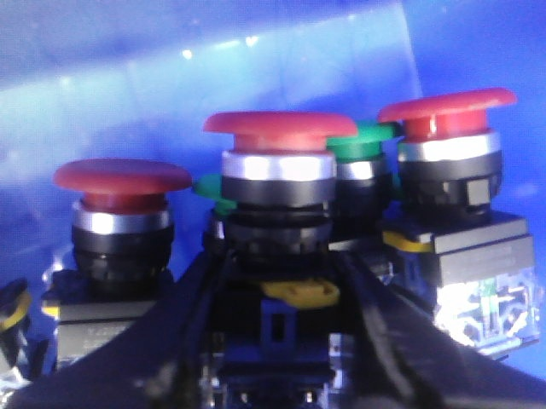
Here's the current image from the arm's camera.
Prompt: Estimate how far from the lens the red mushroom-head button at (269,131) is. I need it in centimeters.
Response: 9.3 cm

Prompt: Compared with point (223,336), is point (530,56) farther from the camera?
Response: Yes

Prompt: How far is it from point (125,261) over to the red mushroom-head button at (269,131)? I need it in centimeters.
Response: 5.6 cm

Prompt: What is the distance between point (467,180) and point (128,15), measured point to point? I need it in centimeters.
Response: 11.2 cm

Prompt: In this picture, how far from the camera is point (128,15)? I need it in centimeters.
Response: 13.3 cm

